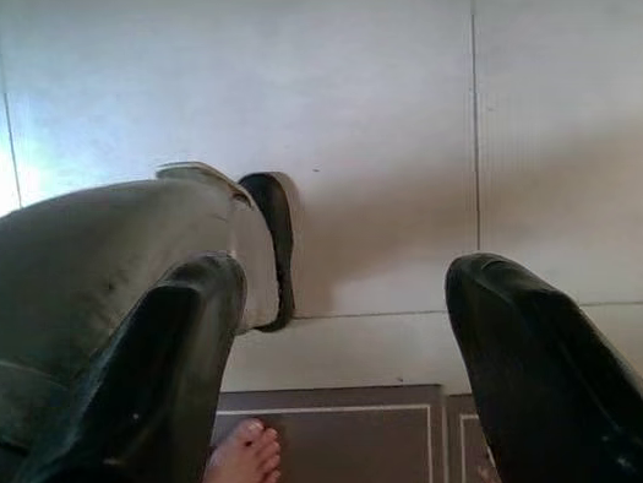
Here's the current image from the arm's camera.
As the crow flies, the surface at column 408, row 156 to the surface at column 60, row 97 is 17 inches.
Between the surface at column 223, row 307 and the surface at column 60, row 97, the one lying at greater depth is the surface at column 60, row 97.
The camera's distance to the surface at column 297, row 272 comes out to 25 inches.
